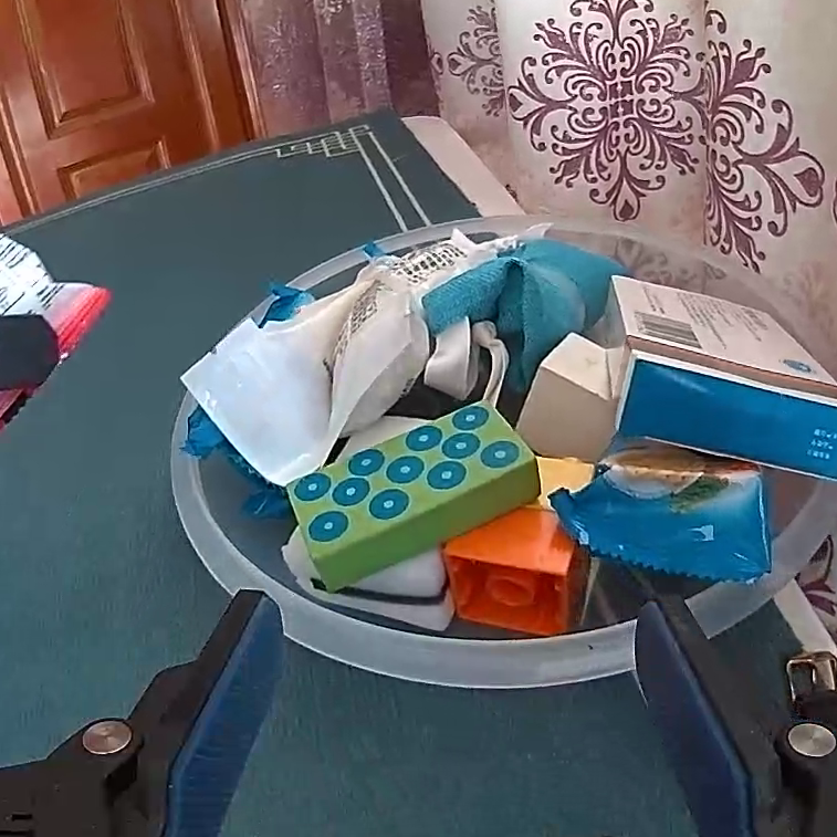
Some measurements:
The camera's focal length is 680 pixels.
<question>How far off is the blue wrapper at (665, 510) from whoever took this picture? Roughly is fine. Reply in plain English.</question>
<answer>The depth of the blue wrapper at (665, 510) is 0.15m.</answer>
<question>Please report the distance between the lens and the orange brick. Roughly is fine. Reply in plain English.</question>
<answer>The camera sees the orange brick at a depth of 0.17m.</answer>
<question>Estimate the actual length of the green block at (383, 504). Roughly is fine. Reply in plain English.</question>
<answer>The real-world length of the green block at (383, 504) comes to approximately 0.06m.</answer>
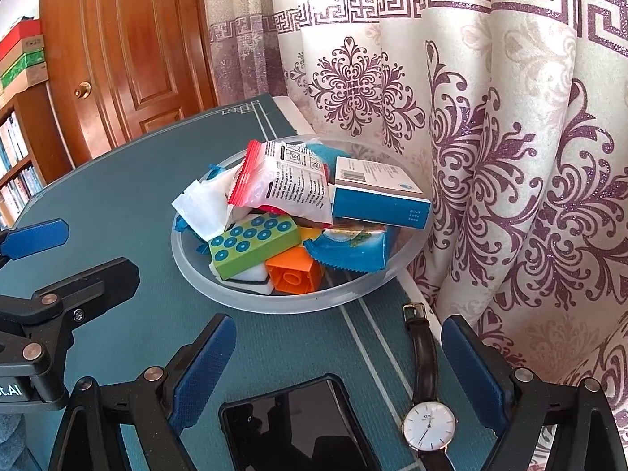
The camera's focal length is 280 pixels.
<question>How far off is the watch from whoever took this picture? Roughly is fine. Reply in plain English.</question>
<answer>The depth of the watch is 0.12m.</answer>
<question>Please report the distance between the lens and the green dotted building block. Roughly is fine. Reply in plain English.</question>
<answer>The camera sees the green dotted building block at a depth of 0.17m.</answer>
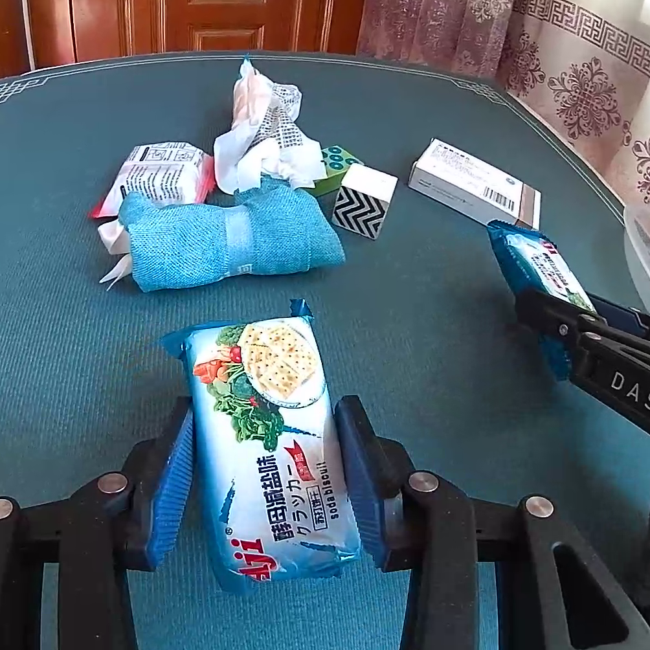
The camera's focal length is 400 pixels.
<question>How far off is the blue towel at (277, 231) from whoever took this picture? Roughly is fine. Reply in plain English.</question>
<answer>The depth of the blue towel at (277, 231) is 0.19m.</answer>
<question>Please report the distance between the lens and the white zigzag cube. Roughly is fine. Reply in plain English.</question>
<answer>The camera sees the white zigzag cube at a depth of 0.21m.</answer>
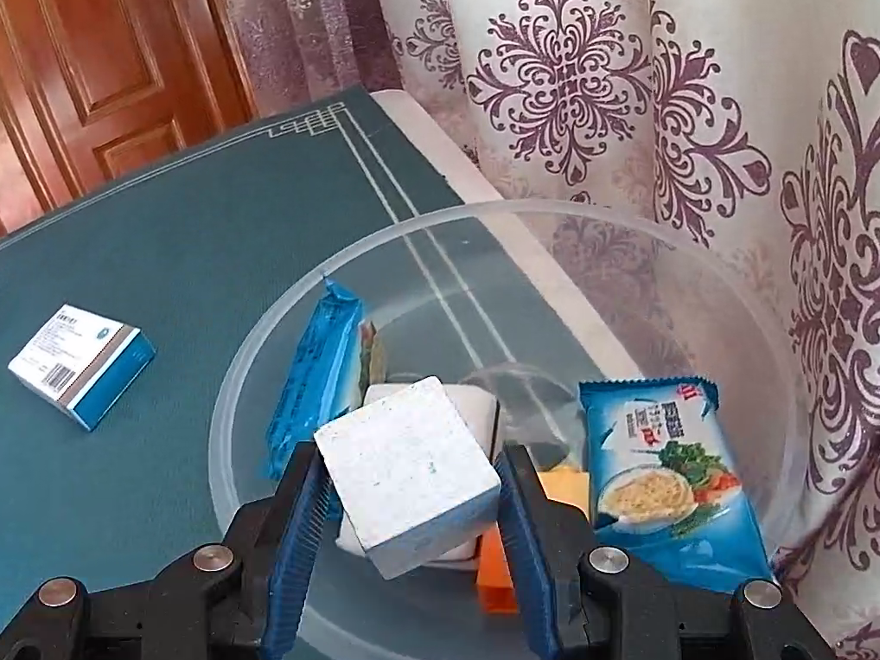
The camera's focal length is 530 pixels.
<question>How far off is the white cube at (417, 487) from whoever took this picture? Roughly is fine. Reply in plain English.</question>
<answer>The depth of the white cube at (417, 487) is 0.10m.</answer>
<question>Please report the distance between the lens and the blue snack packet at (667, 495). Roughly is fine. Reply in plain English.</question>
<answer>The camera sees the blue snack packet at (667, 495) at a depth of 0.13m.</answer>
